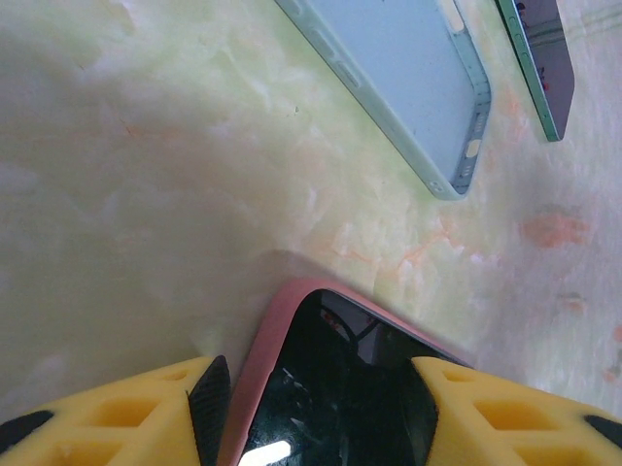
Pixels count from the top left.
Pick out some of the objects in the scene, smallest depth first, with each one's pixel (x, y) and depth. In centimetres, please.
smartphone in pink case: [328, 377]; 11.1 cm
light blue phone case: [423, 80]; 16.4 cm
green smartphone: [535, 30]; 24.2 cm

